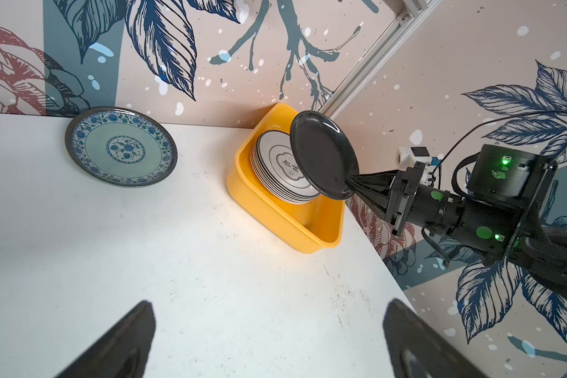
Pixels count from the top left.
How far in the gripper's pointing direction does the yellow bin at (299,228) lie beyond the fingertips (centimeters)? 26.3 cm.
From the wrist camera view, is the yellow bin at (299,228) on the gripper's left side? Write 1 for yes and 0 for no. 0
Advance the TCP 60 cm along its approach direction: would it remain short of the teal plate at (118,144)? Write 1 for yes and 0 for no. 0
how far left or right do the fingers have to go to be in line with the teal plate at (118,144)
Give it in centimeters. Left 23.3 cm.
